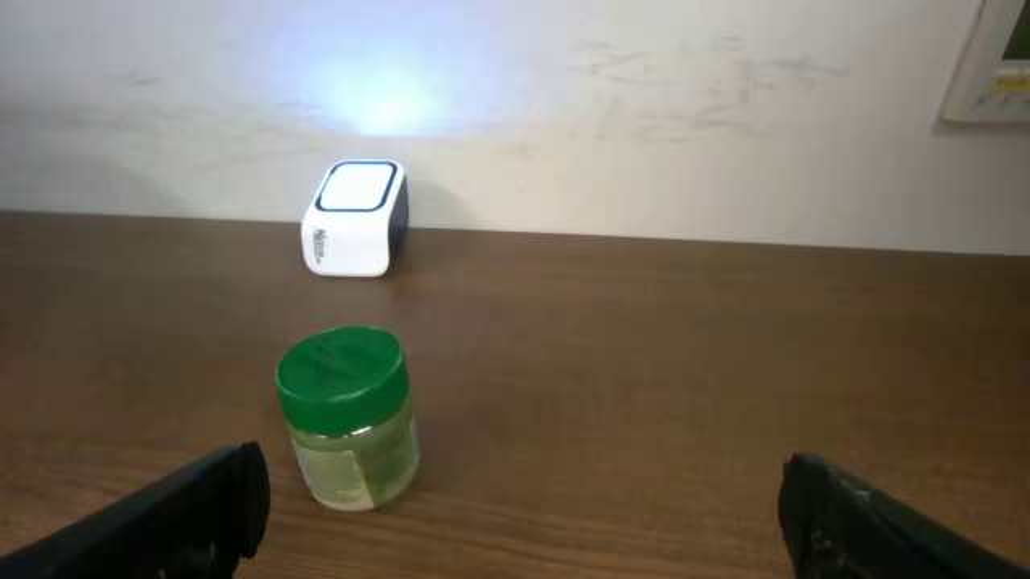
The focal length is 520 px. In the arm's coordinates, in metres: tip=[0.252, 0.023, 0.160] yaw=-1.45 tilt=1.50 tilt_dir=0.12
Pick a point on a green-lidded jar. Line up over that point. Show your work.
Green-lidded jar: at (341, 372)
Going straight down, the gripper lands: below the picture
Gap right in the picture ≈ -0.088 m
Gap up in the picture ≈ 0.144 m
Picture right, in the arm's axes = (cos(yaw), sin(yaw)) = (cos(-1.45), sin(-1.45)) = (0.121, -0.993)
Picture up, in the arm's axes = (-sin(yaw), cos(yaw)) = (0.993, 0.121)
Move = gap right × picture right + gap up × picture up = -0.088 × (0.121, -0.993) + 0.144 × (0.993, 0.121) = (0.132, 0.105) m
Target = tip + move = (0.252, 0.023) + (0.132, 0.105) = (0.384, 0.128) m
Distance to move = √(0.132² + 0.105²) = 0.169 m
Lined up already (within 0.02 m)? 0.169 ≥ 0.02, so no
